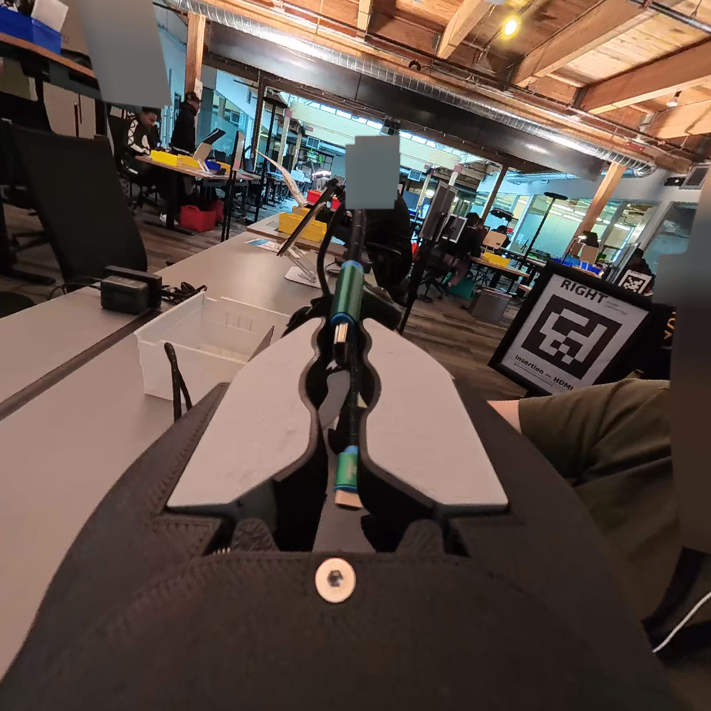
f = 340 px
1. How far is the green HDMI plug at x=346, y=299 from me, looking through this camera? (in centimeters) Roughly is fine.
Depth: 12 centimeters.
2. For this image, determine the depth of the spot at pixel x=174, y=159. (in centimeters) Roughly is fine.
Around 379 centimeters.
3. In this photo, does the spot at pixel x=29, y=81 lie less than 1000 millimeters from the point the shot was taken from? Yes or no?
No
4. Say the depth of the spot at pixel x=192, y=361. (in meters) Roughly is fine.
Roughly 0.45 meters.
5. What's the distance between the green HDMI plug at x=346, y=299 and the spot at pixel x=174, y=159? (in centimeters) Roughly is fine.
Estimated: 480 centimeters.
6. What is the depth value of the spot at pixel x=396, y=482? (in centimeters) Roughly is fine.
7 centimeters from the camera.
